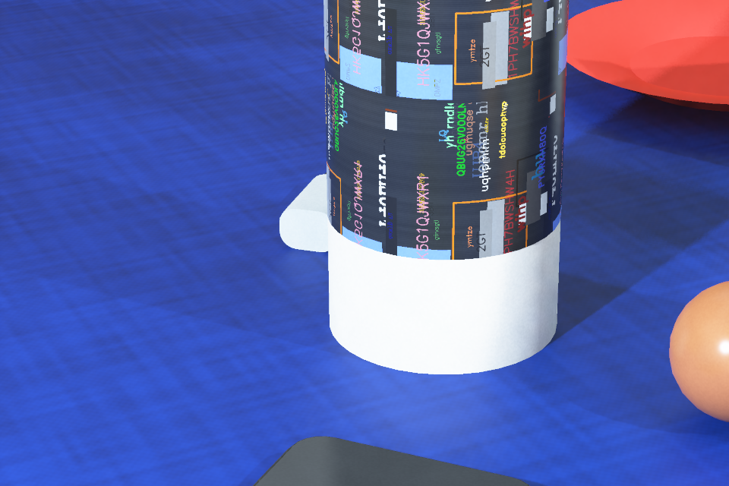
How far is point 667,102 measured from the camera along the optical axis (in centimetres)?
83.6

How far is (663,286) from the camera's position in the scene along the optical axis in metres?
0.67

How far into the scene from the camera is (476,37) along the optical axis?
1.862 ft

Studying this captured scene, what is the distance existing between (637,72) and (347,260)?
0.29 metres

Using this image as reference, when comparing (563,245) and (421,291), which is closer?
(421,291)

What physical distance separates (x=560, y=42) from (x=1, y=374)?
0.20 meters

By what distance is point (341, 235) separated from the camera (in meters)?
0.61

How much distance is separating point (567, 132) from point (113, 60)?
0.729ft

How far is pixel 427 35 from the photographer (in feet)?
1.86

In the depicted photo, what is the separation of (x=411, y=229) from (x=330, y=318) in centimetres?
6.0

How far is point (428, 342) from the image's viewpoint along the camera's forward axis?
60.9 cm

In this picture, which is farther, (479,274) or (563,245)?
(563,245)

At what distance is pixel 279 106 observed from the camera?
2.742 feet

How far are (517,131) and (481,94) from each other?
0.02 m

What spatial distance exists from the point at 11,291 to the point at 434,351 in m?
0.16

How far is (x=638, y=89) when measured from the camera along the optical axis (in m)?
0.81

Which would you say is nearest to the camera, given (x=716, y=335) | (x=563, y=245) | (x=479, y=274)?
(x=716, y=335)

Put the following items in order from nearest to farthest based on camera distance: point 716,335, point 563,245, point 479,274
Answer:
point 716,335, point 479,274, point 563,245

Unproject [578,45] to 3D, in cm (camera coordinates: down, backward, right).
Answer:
(-8.8, -86.7, 9.6)

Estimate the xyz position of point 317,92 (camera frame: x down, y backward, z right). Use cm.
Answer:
(-6.6, -85.2, -2.1)

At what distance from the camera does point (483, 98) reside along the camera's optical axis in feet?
1.89

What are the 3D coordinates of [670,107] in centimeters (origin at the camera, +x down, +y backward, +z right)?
(-5.8, -83.1, 13.2)
